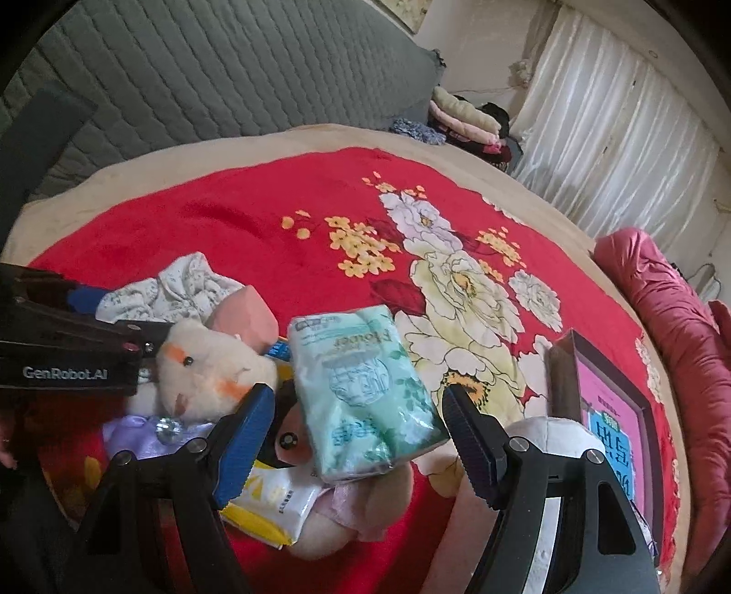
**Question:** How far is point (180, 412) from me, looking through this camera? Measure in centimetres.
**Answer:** About 8.5 centimetres.

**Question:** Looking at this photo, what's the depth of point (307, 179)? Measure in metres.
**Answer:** About 0.354 metres.

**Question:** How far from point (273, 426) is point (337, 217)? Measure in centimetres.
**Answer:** About 24.9 centimetres.

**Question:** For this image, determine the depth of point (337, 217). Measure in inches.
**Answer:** About 12.1 inches.

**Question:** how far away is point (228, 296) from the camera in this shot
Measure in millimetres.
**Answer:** About 144 millimetres.

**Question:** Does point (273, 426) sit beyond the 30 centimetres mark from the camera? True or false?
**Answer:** False.

